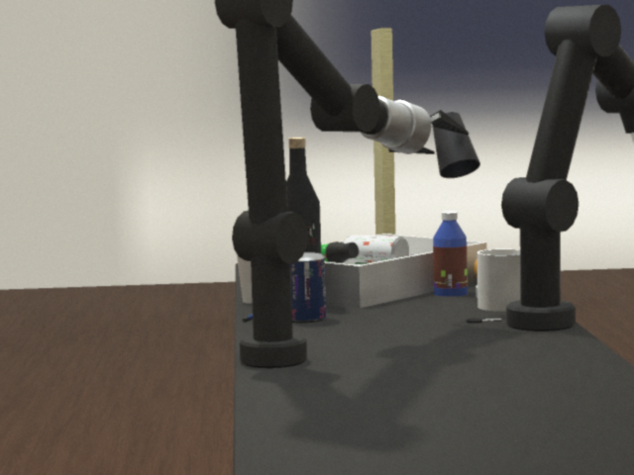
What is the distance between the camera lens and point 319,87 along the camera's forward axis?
2167mm

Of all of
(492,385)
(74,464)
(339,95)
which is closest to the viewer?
(492,385)

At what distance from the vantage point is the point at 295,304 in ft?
7.900

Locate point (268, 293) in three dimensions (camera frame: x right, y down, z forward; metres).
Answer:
(-0.069, 0.080, 2.070)

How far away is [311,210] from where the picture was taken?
253.2cm

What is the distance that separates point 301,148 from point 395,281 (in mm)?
301

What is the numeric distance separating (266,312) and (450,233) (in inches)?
25.62

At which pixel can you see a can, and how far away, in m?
(308, 289), 2.404 m

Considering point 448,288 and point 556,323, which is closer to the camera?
point 556,323

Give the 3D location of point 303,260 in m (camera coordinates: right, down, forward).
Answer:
(-0.022, 0.039, 2.397)

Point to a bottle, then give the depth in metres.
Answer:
(450, 257), 2.630 metres

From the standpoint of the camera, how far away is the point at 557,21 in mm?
2340

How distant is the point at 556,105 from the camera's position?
230.7 centimetres

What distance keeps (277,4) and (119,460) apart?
7.339 ft

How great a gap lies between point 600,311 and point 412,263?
3.579 meters

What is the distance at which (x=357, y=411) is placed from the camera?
1804 millimetres

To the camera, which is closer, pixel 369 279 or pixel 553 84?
pixel 553 84

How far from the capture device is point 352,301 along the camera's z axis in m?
2.555

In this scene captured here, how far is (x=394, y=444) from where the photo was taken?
1643 mm
